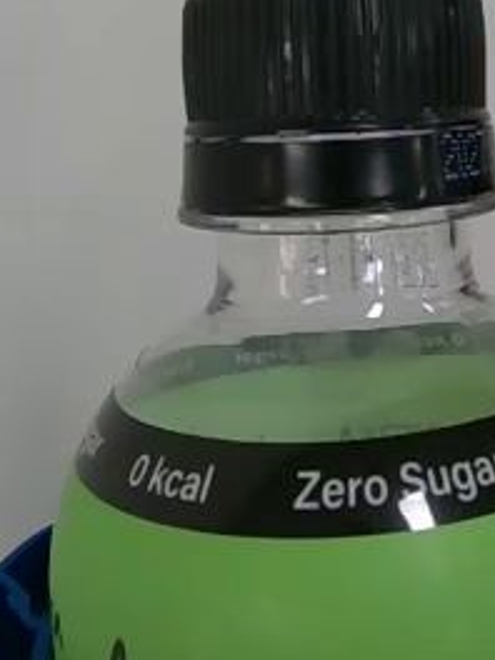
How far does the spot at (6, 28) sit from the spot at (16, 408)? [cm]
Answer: 12 centimeters
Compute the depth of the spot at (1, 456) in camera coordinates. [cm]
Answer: 32 centimeters
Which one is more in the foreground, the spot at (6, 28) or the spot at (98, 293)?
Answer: the spot at (6, 28)
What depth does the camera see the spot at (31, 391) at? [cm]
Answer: 32 centimeters
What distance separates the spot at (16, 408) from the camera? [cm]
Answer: 32 centimeters
